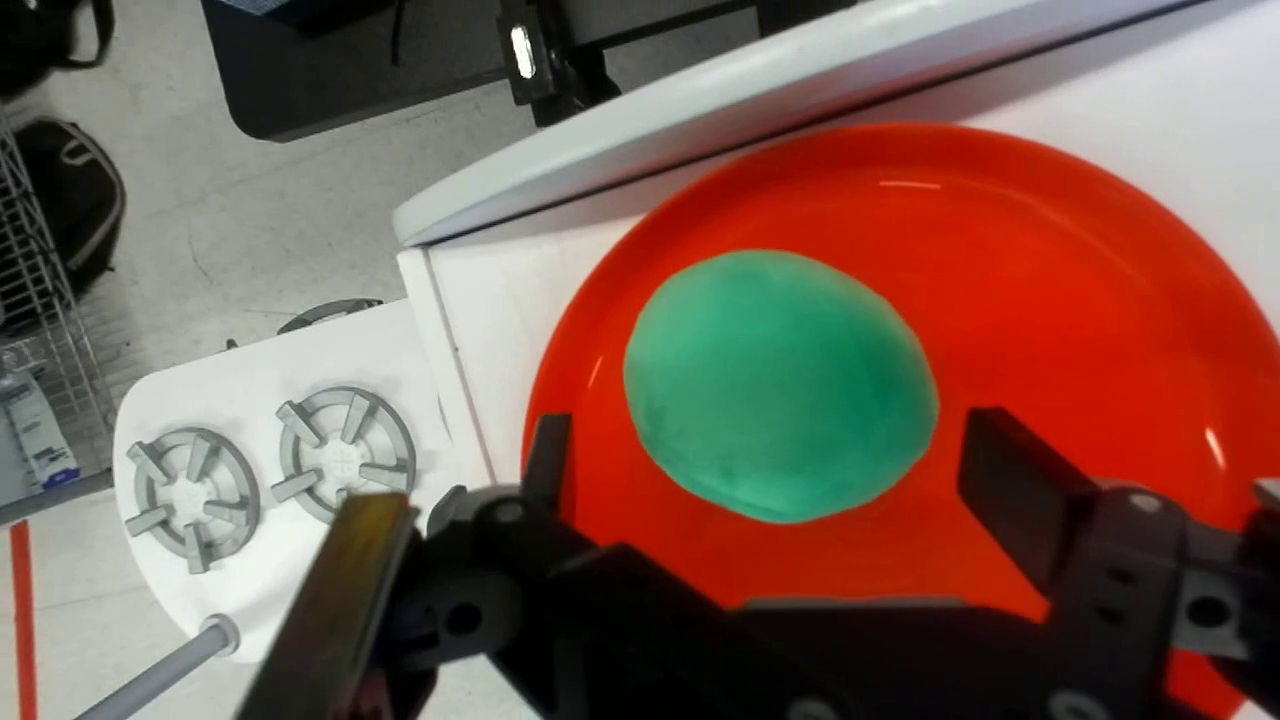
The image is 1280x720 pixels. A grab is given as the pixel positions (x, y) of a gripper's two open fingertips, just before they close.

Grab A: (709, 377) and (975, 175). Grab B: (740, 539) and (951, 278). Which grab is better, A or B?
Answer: B

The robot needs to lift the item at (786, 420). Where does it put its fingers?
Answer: [[613, 297], [964, 461]]

